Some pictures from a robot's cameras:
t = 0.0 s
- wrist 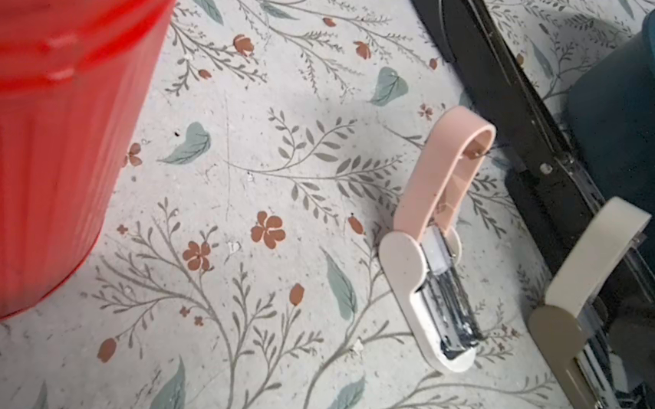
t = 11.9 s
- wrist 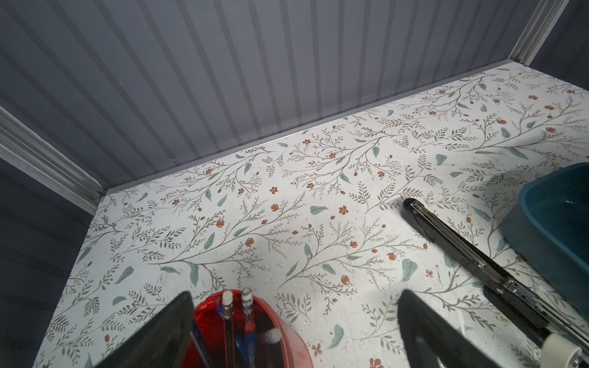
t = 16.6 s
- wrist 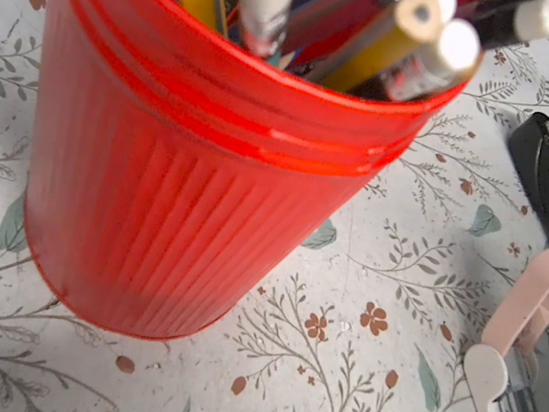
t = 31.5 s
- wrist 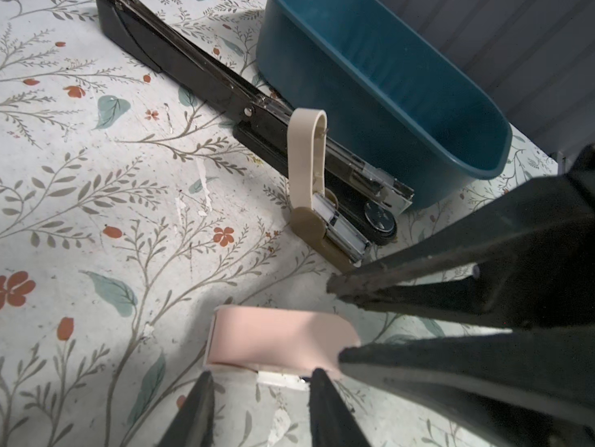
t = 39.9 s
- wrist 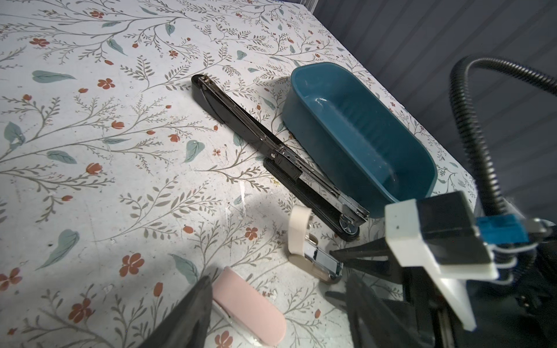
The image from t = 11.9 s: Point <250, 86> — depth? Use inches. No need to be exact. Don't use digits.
Eighteen inches.
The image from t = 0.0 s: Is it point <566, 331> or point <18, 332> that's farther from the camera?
Point <566, 331>.
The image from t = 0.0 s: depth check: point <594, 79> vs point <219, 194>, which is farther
Point <594, 79>.
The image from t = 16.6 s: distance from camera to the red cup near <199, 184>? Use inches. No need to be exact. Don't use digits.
Four inches.
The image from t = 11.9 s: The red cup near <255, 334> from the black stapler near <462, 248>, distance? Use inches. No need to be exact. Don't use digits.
Eleven inches.
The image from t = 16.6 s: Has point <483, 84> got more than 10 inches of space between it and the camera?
Yes.
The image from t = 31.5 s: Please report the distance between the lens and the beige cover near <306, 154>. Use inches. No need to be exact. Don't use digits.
Six inches.
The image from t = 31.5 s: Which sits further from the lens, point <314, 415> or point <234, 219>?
Point <234, 219>.
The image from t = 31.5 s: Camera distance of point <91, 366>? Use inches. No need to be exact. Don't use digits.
Four inches.
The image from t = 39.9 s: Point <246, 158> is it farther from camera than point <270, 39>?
No.
